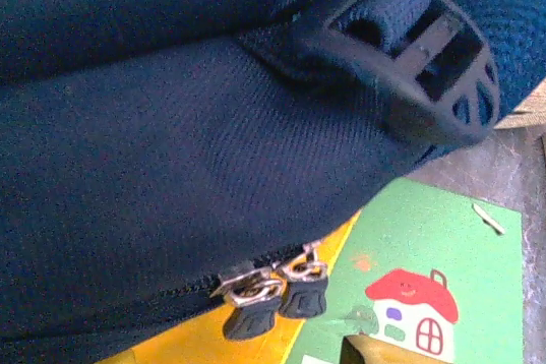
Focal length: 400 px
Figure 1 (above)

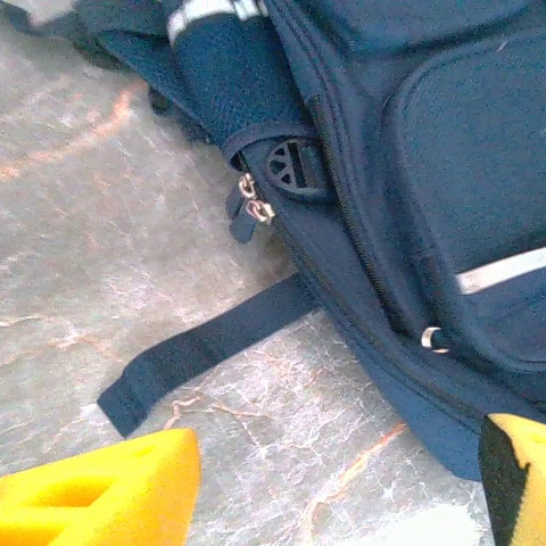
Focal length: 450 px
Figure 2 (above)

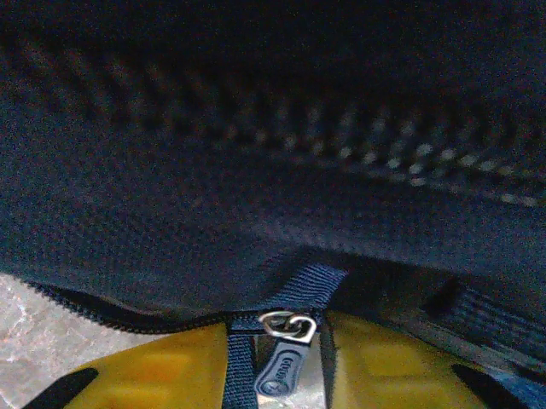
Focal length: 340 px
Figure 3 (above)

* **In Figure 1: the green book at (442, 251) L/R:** right
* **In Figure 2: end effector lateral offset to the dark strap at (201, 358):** left: 0.076 meters
